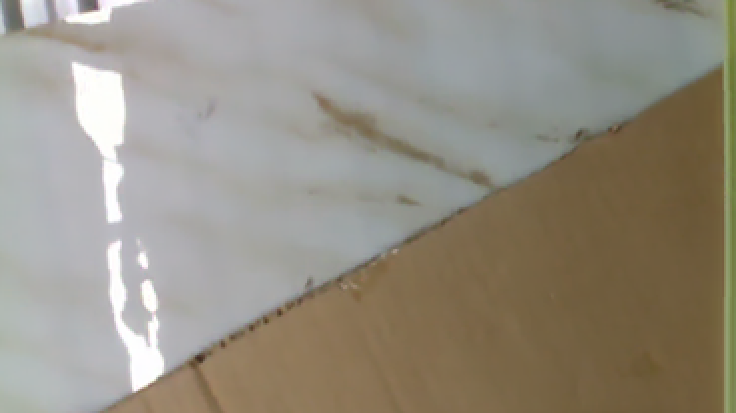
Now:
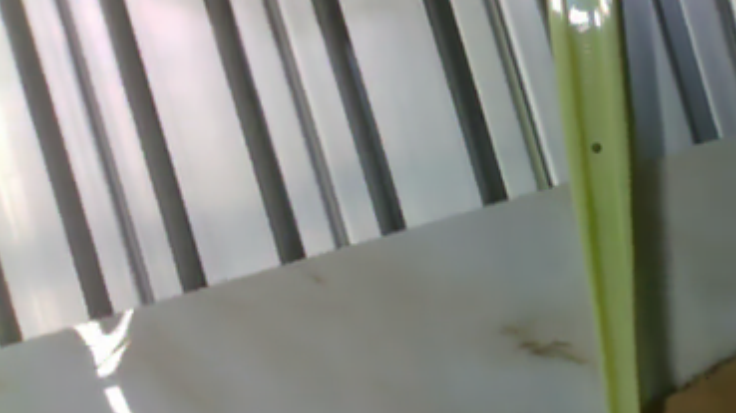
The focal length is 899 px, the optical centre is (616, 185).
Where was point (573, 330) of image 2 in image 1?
out of view
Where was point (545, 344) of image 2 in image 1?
out of view
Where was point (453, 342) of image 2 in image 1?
out of view
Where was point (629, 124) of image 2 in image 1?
out of view
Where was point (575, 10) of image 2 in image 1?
out of view
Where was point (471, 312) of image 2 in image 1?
out of view
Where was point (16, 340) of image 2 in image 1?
out of view
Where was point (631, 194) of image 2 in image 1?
out of view
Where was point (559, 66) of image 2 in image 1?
out of view
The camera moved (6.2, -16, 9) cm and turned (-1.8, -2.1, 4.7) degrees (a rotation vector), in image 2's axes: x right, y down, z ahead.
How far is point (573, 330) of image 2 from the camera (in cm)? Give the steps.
In image 1: out of view, so can't triangulate
Depth: about 32.5 cm
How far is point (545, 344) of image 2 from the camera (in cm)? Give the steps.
In image 1: out of view, so can't triangulate
Depth: about 32.6 cm
